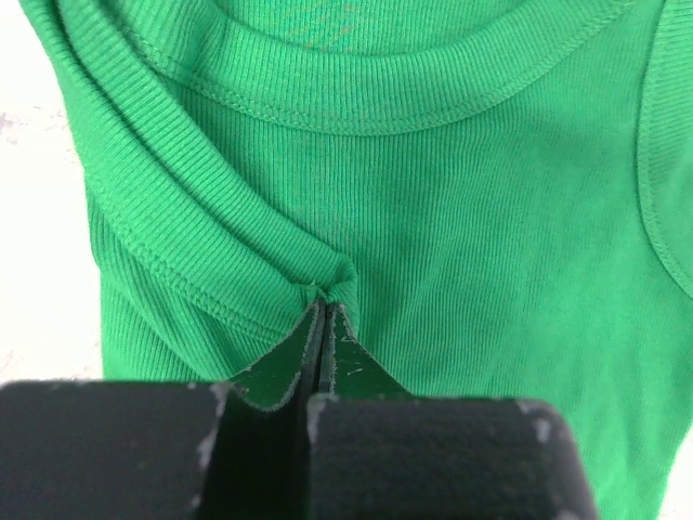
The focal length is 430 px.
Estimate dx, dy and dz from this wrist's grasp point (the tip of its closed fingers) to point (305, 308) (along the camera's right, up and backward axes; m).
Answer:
(-0.007, 0.002, 0.004)

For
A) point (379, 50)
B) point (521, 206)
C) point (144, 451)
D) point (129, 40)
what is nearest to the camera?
point (144, 451)

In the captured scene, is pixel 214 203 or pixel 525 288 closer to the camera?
pixel 214 203

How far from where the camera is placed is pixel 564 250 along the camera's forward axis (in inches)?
6.54

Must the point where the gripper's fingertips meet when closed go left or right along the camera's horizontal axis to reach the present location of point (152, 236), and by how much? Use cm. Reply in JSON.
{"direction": "left", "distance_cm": 5.2}

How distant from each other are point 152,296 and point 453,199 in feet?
0.347

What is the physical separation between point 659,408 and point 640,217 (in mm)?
102

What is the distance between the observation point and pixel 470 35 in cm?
13.7

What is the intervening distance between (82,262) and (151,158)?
4.9cm

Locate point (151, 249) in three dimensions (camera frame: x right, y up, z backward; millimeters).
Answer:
(-58, 4, -127)

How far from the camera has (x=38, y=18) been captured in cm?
10.7

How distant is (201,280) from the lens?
133 millimetres

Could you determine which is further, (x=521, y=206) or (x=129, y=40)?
(x=521, y=206)

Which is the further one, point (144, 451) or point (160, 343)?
point (160, 343)

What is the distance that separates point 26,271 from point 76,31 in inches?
3.11

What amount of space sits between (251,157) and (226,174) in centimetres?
1.2

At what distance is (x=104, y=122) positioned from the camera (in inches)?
4.52

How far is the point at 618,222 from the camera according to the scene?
0.542ft

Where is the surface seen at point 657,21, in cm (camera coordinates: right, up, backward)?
(10.6, 8.2, -14.2)

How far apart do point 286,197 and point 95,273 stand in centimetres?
7.0

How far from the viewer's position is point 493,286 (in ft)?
0.542

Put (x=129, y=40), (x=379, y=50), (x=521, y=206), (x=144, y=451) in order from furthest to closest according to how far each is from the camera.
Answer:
(x=521, y=206), (x=379, y=50), (x=129, y=40), (x=144, y=451)

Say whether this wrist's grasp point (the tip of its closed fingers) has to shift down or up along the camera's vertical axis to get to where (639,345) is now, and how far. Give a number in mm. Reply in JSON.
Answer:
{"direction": "down", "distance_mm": 19}

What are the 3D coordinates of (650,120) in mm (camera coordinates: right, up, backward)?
(112, 52, -153)

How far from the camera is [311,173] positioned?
0.140m

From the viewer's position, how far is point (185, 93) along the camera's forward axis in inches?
4.98

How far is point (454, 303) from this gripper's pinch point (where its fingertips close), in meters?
0.051
